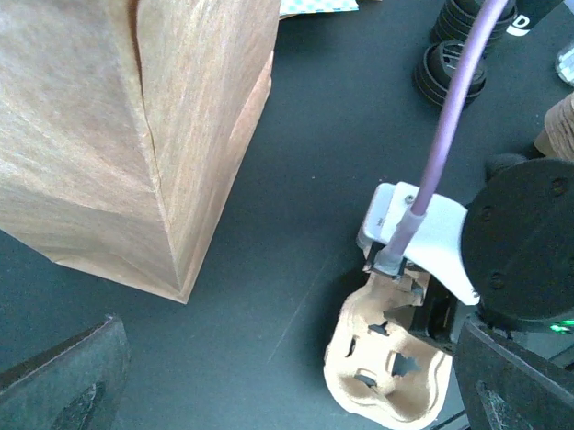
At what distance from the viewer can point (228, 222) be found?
0.355 m

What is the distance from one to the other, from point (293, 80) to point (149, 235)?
343mm

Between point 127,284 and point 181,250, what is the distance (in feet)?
0.515

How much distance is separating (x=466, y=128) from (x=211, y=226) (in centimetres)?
35.4

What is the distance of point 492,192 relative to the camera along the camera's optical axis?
0.463 ft

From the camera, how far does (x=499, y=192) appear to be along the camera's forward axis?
0.138 meters

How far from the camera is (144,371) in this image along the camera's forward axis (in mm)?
294

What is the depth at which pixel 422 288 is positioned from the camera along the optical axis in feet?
0.997

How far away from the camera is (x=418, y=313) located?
236 mm

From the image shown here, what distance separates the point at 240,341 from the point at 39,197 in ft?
0.727

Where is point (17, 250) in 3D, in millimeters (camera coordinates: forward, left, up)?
(310, 233, -31)

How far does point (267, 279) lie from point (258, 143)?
15.0cm

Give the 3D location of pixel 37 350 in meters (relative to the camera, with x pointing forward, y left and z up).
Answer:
(0.286, 0.200, -0.108)

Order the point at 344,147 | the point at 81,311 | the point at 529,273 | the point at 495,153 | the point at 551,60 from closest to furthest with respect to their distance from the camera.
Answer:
1. the point at 529,273
2. the point at 81,311
3. the point at 344,147
4. the point at 495,153
5. the point at 551,60

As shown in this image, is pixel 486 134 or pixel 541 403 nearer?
pixel 541 403

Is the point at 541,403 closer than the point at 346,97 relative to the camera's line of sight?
Yes

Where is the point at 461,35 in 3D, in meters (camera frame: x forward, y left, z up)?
(0.465, -0.228, 0.235)

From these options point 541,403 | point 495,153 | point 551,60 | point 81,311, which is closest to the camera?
point 541,403

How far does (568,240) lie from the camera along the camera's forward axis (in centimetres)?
11.7

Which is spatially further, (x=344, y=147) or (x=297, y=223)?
(x=344, y=147)

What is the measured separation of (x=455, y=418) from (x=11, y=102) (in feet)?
1.281

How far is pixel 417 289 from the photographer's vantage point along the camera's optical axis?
0.304 m

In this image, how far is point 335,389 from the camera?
10.44 inches
